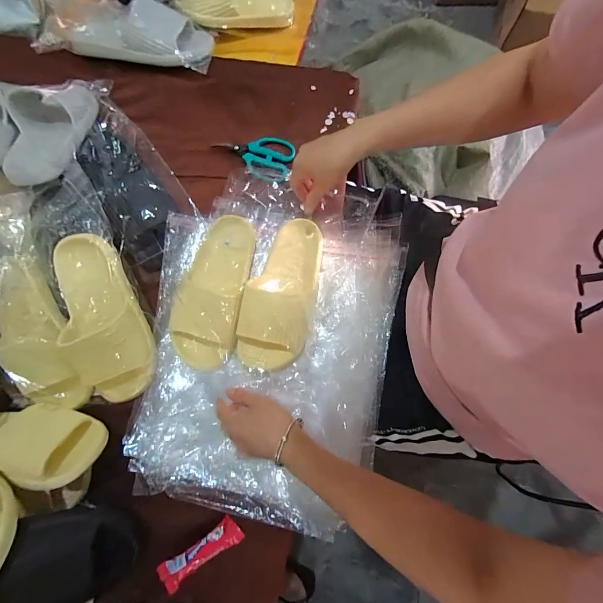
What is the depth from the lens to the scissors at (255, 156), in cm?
54.2
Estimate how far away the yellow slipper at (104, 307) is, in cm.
44.4
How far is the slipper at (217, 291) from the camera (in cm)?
46.5
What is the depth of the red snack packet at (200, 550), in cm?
41.9
